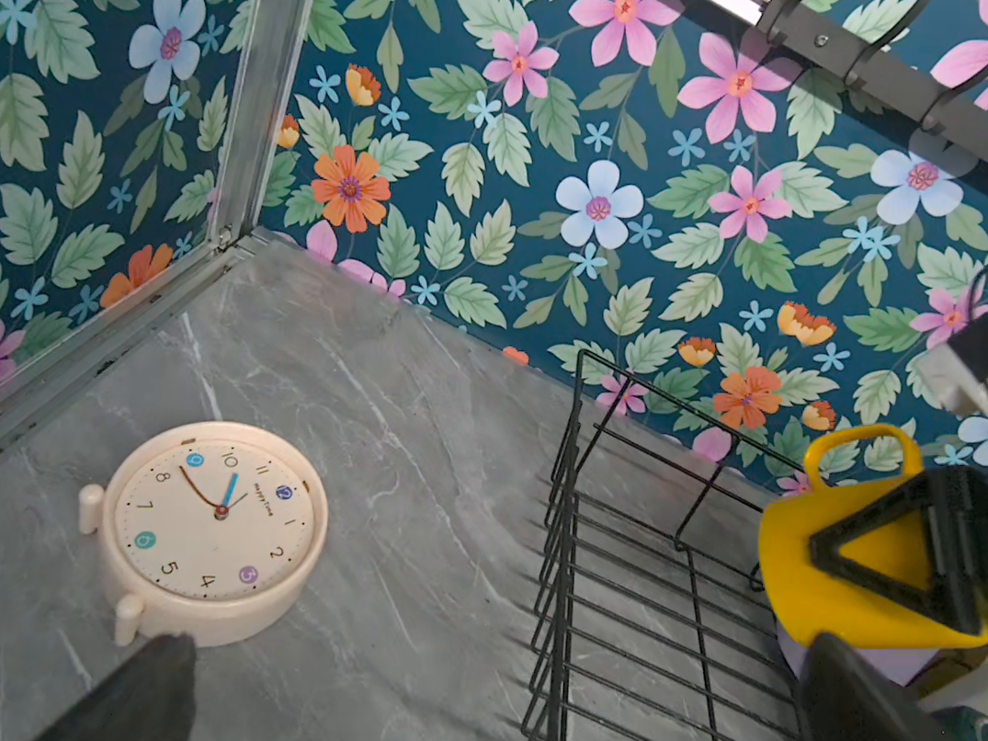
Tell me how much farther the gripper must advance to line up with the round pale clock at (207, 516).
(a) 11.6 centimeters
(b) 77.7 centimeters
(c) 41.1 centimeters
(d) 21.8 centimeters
d

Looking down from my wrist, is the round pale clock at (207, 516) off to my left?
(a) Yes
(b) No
a

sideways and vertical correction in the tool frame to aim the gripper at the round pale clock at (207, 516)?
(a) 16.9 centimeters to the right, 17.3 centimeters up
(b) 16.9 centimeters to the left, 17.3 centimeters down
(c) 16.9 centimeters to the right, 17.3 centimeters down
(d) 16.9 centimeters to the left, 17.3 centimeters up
b

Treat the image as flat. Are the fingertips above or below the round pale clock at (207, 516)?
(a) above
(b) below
b

